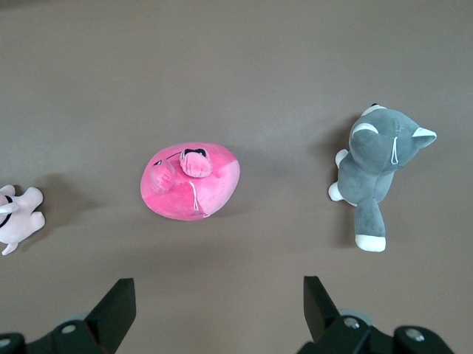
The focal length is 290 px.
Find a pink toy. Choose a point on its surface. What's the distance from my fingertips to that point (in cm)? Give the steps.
Where the fingertips would meet: pixel (219, 282), depth ≈ 16.4 cm
Pink toy: pixel (189, 180), depth ≈ 46.6 cm
Forward = object depth − fingertip depth = 46.6 − 16.4 = 30.2 cm
Right of the fingertips ≈ -6.8 cm
Down from the fingertips ≈ -5.6 cm
Straight-line distance = √(forward² + right² + down²) = √(30.2² + (-6.8)² + (-5.6)²) = 31.5 cm
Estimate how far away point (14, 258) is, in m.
0.633
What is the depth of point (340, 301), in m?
0.638
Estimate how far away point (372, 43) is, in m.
0.612
